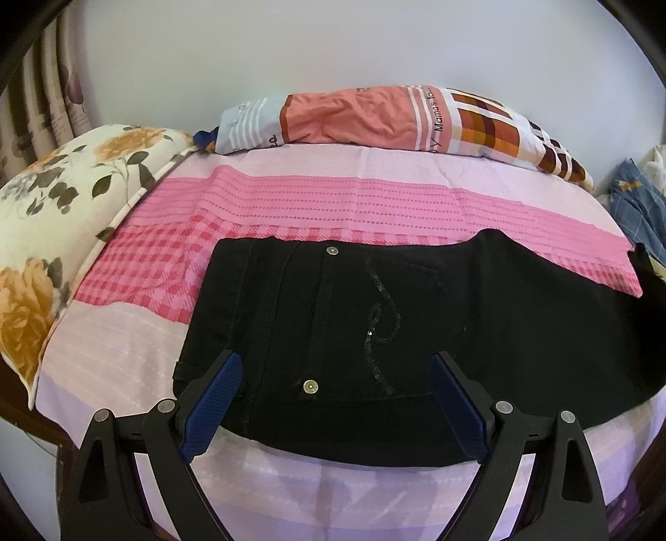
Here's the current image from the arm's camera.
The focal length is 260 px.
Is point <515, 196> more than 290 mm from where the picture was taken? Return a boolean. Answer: True
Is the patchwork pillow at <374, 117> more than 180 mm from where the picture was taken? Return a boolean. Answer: True
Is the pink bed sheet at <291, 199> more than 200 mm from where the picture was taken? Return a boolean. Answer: True
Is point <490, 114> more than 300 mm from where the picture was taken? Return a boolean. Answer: True
